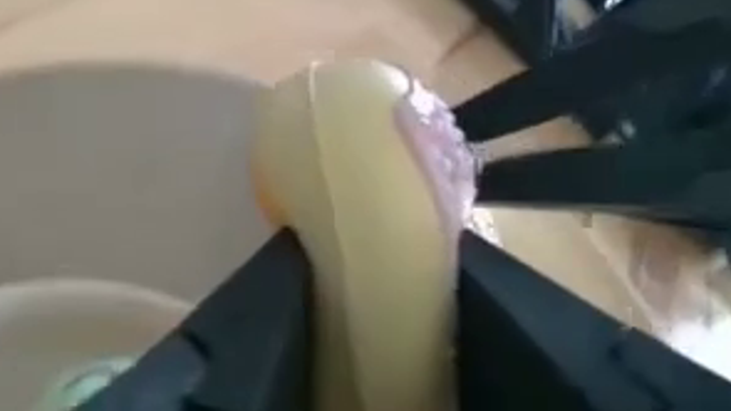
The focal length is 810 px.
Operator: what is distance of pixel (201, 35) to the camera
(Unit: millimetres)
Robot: The depth is 351 millimetres.
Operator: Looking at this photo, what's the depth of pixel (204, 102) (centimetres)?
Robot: Estimated at 32.8 centimetres.
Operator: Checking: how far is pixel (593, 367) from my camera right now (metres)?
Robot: 0.070 metres from the camera.
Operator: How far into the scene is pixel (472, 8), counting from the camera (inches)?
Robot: Close to 21.3 inches.
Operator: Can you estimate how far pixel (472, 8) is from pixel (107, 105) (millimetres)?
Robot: Straight line: 314 millimetres.
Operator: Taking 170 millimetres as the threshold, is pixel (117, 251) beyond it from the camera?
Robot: yes
